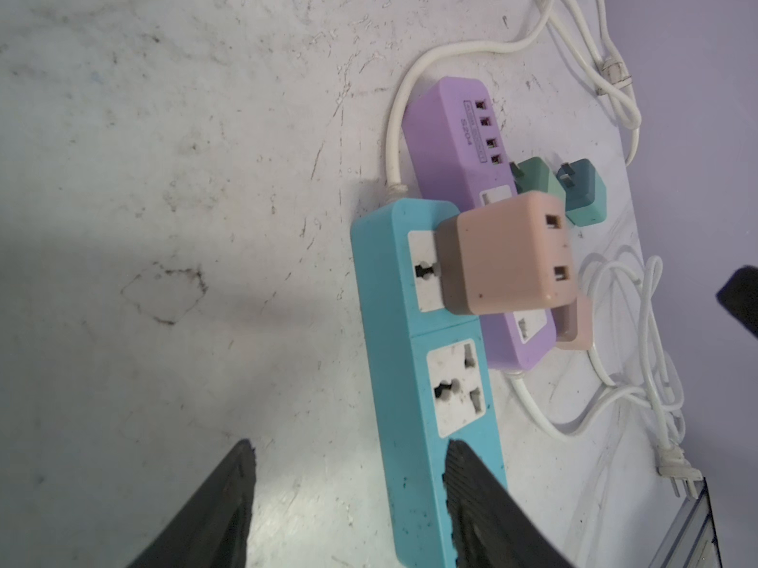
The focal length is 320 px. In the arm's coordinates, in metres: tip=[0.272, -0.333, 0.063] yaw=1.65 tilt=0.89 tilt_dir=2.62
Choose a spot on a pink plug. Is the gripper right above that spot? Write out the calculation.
Pink plug: pixel (501, 252)
Where the gripper would land: (288, 434)
Gap right in the picture ≈ 0.054 m
Gap up in the picture ≈ 0.064 m
Picture right, in the arm's axes = (cos(yaw), sin(yaw)) = (cos(1.65), sin(1.65)) = (-0.079, 0.997)
Picture up, in the arm's axes = (-sin(yaw), cos(yaw)) = (-0.997, -0.079)
Move = gap right · picture right + gap up · picture up = 0.054 · (-0.079, 0.997) + 0.064 · (-0.997, -0.079) = (-0.068, 0.049) m
New position = tip + move = (0.272, -0.333) + (-0.068, 0.049) = (0.204, -0.284) m
Distance to move = √((-0.068)² + 0.049²) = 0.084 m
Lined up (within 0.02 m)? 0.084 ≥ 0.02, so no
